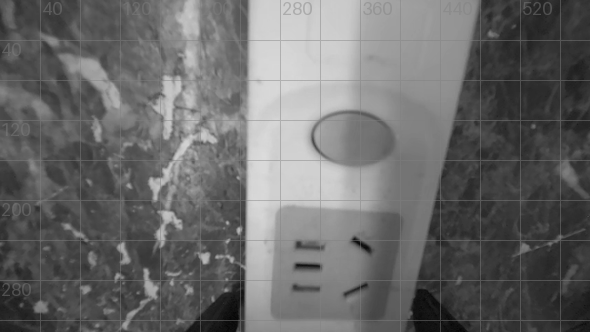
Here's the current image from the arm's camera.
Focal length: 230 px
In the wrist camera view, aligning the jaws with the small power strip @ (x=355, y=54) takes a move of 0.8 cm to the right and 8.6 cm up.
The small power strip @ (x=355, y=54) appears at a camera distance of 5.2 cm.
